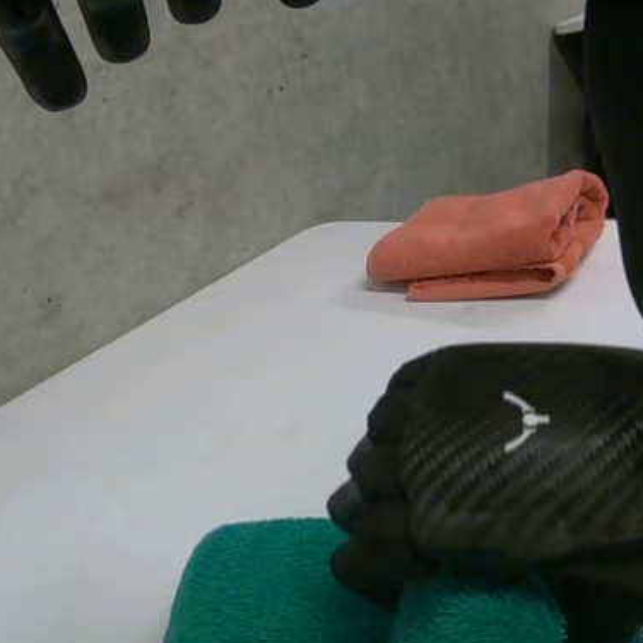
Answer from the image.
Input: What's the overall length of the orange towel at pixel (493, 236), in mm? Leave out the unit.
Output: 251
Input: Depth to the orange towel at pixel (493, 236), please. Report lengths in mm. Leave out the unit.
Output: 618
